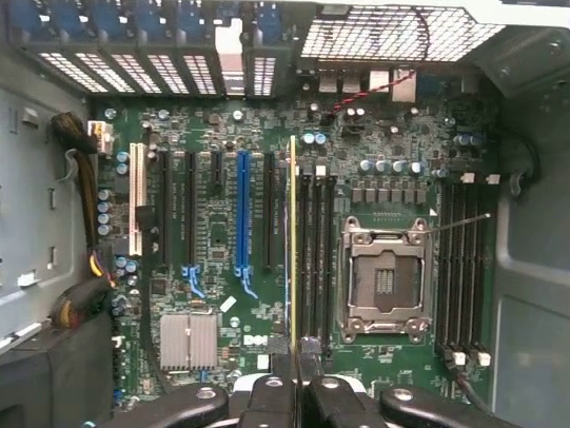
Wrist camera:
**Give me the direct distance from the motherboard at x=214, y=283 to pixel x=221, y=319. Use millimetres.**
It comes to 31 mm.

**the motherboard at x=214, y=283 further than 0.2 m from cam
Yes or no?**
Yes.

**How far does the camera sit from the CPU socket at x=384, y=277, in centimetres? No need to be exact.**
Somewhere near 34 cm.

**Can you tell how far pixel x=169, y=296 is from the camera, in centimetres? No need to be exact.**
Looks like 33 cm.

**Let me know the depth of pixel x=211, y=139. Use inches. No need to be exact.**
About 13 in from the camera.

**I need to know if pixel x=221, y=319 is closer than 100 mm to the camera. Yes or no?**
No.

